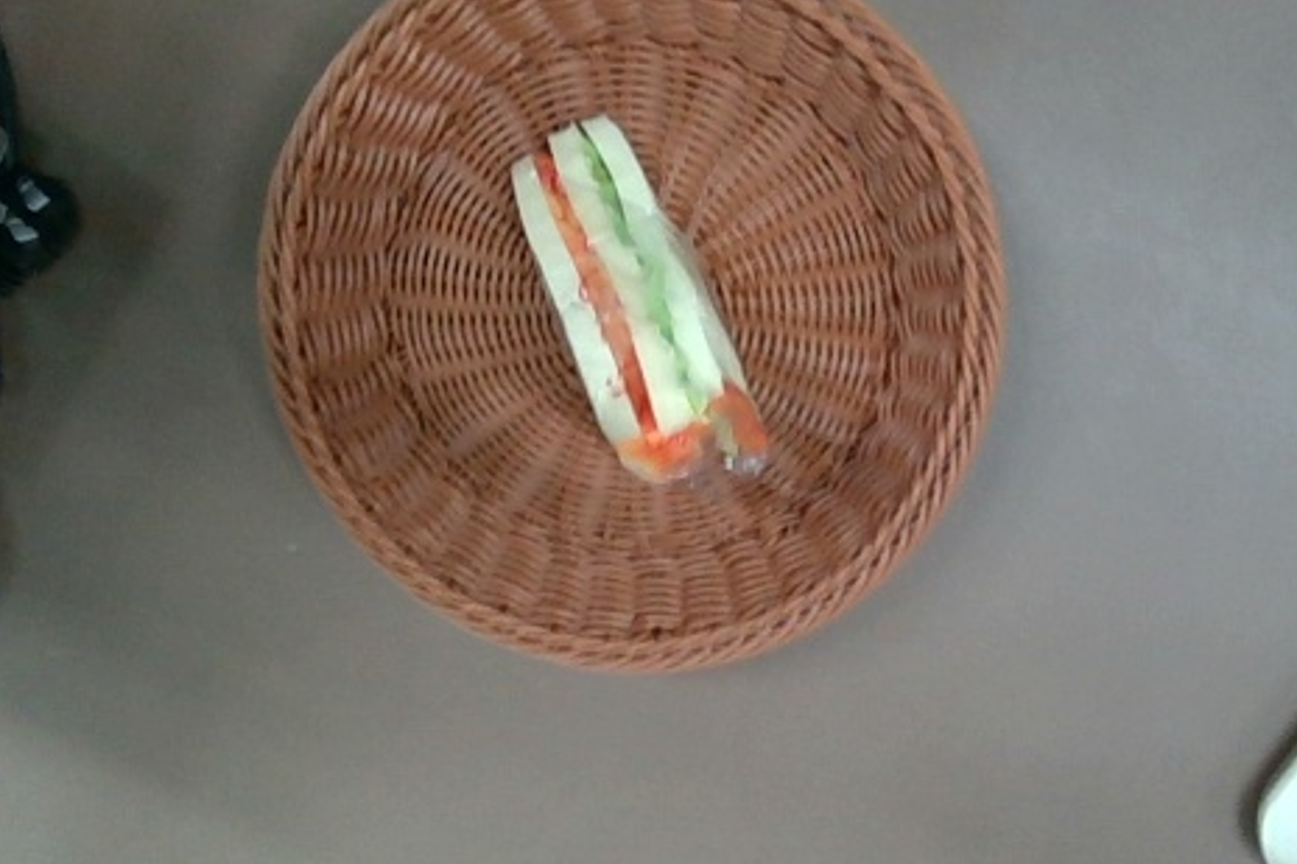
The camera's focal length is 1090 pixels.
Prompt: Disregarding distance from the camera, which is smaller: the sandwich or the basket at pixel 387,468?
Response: The sandwich.

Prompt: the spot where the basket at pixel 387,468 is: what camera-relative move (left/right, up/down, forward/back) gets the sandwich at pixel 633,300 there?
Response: Left: 11.3 cm, down: 5.8 cm, forward: 8.5 cm.

